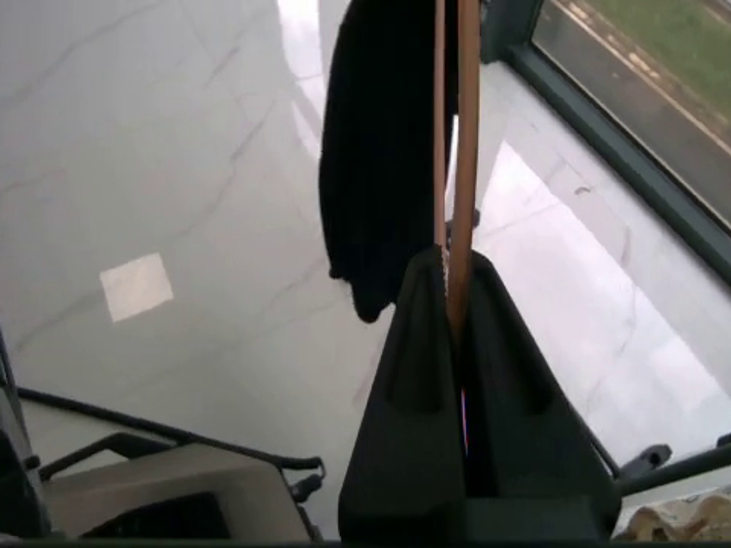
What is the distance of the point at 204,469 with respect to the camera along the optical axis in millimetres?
810

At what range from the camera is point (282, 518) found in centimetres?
75.8

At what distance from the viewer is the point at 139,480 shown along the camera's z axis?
81.0 centimetres

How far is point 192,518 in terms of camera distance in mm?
779

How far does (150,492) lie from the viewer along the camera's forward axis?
2.588 feet

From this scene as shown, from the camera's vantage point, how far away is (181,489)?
31.30 inches

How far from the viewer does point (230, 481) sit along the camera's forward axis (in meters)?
0.792

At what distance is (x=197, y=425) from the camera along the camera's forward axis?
3.320ft
